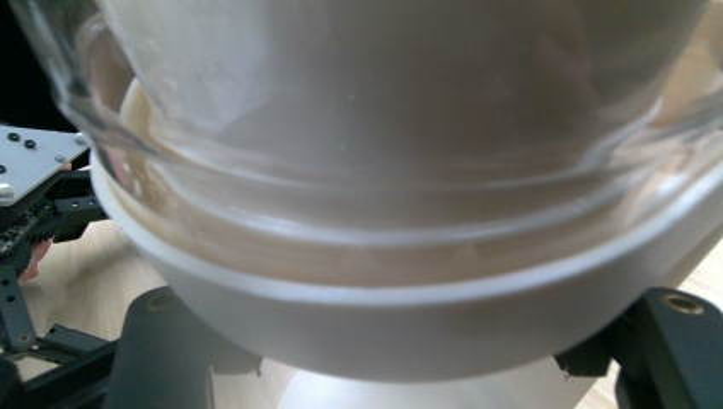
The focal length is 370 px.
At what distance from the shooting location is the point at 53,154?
0.204 metres

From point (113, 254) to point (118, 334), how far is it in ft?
0.270

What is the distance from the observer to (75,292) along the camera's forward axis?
0.273m

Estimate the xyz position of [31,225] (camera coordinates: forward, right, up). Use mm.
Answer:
(221, -198, -13)

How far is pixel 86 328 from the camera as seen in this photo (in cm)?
25.0

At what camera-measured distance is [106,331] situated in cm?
24.8

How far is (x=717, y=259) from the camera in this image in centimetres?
25.8

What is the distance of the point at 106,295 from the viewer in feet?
0.887

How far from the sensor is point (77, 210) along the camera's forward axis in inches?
9.82

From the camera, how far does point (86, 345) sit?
20.5 centimetres

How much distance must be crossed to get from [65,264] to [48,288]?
0.023 m

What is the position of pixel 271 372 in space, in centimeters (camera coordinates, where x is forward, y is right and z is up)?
(22.2, -5.3, -10.1)

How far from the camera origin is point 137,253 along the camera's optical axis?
0.992ft

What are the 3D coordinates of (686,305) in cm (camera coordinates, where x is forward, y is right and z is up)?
(6.0, 5.3, -1.7)
